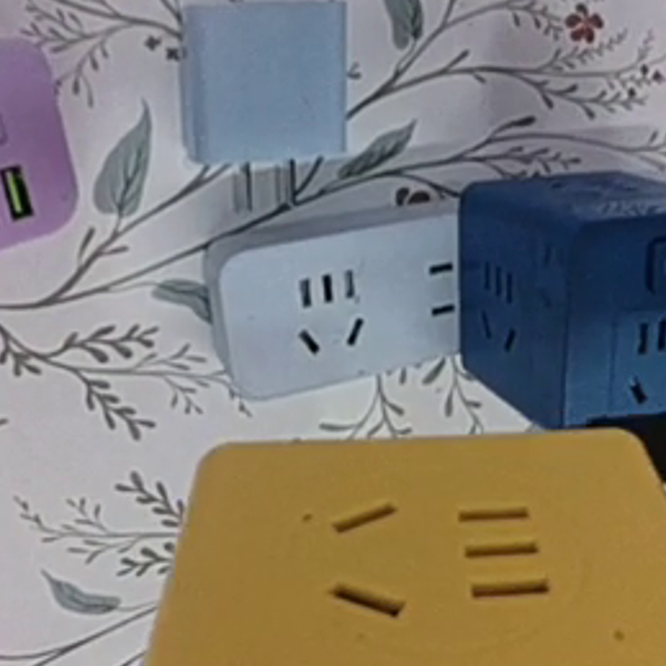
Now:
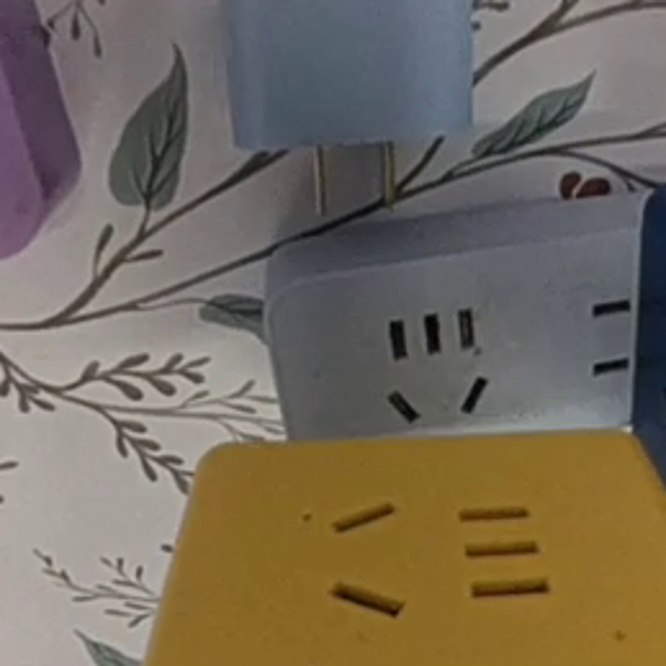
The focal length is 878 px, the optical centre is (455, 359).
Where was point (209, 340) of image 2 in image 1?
[158, 314]
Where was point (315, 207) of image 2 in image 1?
[238, 211]
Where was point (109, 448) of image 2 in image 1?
[80, 403]
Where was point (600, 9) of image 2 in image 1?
[419, 75]
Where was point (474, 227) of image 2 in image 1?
[344, 222]
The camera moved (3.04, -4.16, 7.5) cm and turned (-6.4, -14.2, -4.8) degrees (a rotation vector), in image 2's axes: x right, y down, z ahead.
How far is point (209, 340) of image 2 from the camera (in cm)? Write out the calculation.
Match in image 1: (158, 314)
Lens distortion: too large to triangulate
Depth by eye ≈ 17.9 cm
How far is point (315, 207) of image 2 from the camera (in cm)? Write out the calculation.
Match in image 1: (238, 211)
Lens distortion: too large to triangulate
Depth by eye ≈ 17.1 cm
